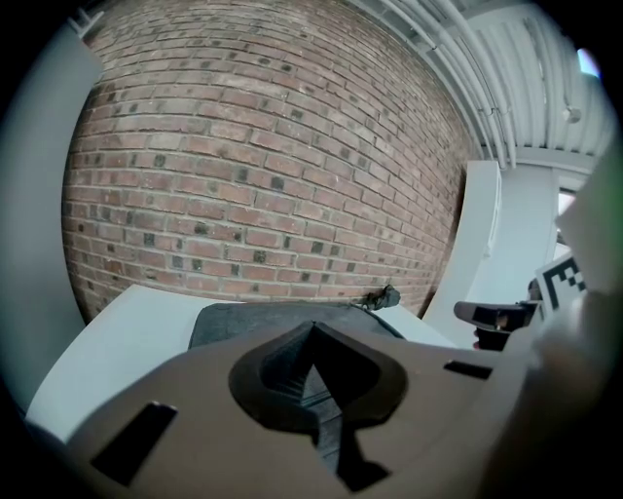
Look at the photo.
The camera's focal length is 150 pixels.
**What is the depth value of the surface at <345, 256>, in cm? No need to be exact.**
58

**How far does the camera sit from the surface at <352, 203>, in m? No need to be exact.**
0.53

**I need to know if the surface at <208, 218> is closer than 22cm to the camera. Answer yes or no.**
No.

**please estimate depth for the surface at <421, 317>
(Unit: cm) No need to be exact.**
113

